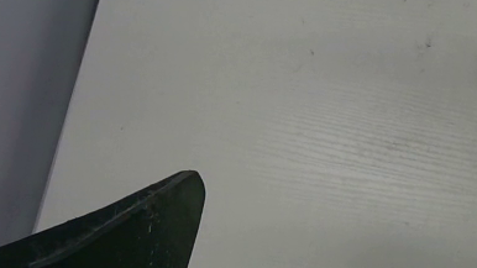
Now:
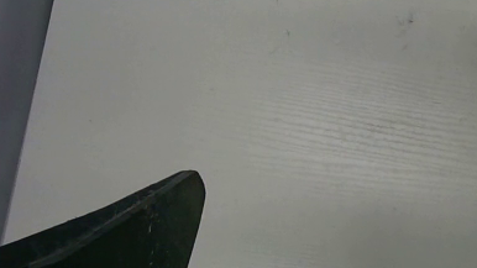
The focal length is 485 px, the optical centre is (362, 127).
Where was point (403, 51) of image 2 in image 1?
[420, 73]
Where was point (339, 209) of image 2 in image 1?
[354, 221]
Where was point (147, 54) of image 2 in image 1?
[179, 68]
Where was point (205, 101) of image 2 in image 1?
[231, 114]
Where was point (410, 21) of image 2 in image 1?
[428, 46]
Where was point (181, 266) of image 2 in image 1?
on the gripper
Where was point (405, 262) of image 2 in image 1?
out of view
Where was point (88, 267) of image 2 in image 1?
on the gripper
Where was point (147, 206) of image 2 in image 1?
on the gripper
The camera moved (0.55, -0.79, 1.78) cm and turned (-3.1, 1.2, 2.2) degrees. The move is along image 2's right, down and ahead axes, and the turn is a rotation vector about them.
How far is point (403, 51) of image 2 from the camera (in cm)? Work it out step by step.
Same point in image 1: (420, 73)
Lens distortion: small
Corrected for the turn = (420, 73) rotated by (3.1, -1.2, -2.2) degrees = (407, 44)
Disparity in y = 44 - 51 = -7 px, too small to triangulate
Depth by eye: about 37.1 cm
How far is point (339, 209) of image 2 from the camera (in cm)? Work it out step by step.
Same point in image 1: (354, 221)
Lens distortion: small
Corrected for the turn = (354, 221) rotated by (3.1, -1.2, -2.2) degrees = (347, 195)
Disparity in y = 195 - 209 = -14 px
Pixels from centre = 195 - 127 = 68 px
Depth = (focal length * move down - pixels from centre * move ahead) / disparity = (485 * (-0.79) - 68 * 1.78) / (-14) = (-383.15 - 121.04) / (-14) = -504.19 / (-14) = 36.0 cm
